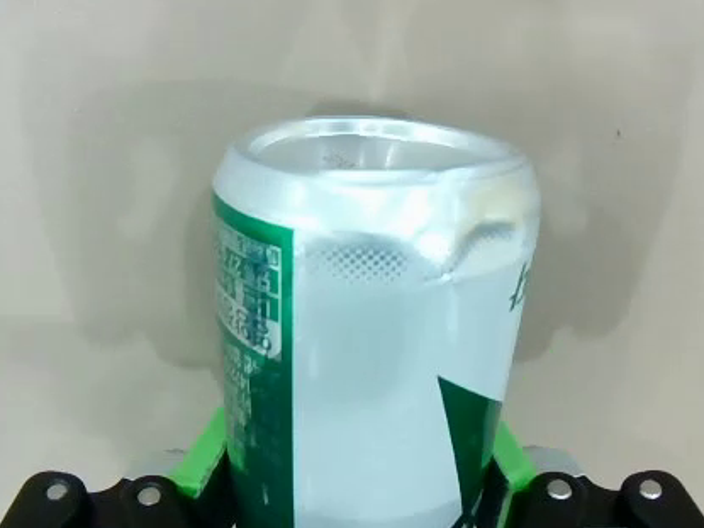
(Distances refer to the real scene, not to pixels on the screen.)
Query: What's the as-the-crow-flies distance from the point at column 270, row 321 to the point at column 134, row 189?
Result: ~5.5 centimeters
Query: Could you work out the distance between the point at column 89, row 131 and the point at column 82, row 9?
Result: ~2.6 centimeters
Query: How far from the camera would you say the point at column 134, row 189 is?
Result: ~12.6 centimeters
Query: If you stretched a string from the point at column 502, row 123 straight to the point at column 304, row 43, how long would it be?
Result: ~4.3 centimeters
